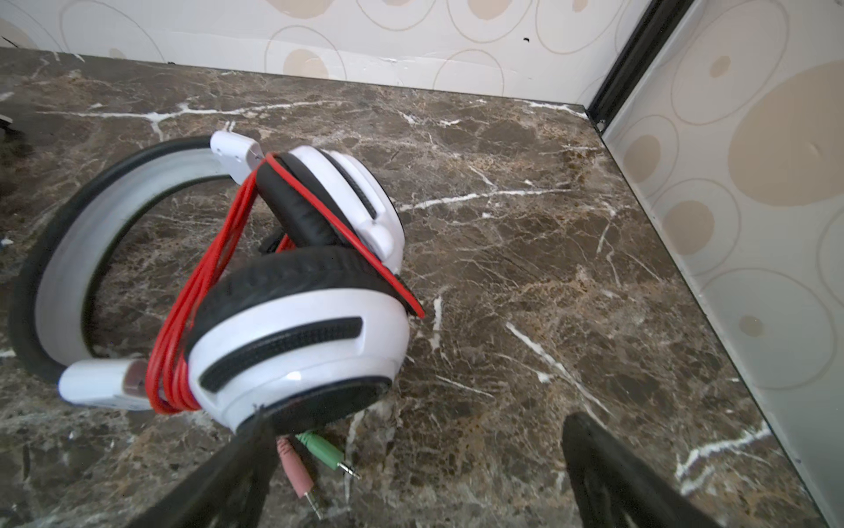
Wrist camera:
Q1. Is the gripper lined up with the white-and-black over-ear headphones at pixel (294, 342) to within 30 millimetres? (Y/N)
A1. N

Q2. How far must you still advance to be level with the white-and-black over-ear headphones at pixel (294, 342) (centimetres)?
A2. 2

